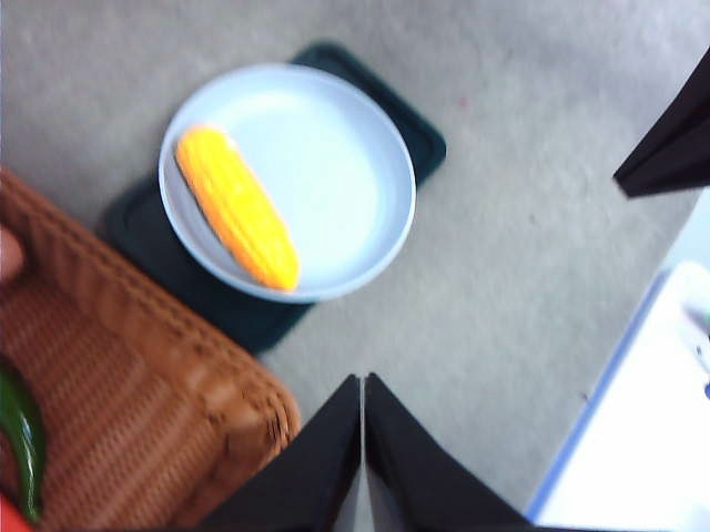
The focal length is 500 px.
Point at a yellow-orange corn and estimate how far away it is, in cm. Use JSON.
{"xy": [237, 205], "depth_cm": 37.8}
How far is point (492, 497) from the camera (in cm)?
7.2
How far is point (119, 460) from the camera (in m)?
0.333
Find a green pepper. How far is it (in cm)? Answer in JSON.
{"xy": [21, 444], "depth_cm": 30.5}
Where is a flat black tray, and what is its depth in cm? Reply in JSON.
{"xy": [144, 228], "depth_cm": 39.2}
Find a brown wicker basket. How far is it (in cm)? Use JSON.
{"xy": [121, 367], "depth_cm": 35.1}
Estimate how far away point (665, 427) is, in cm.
43.8
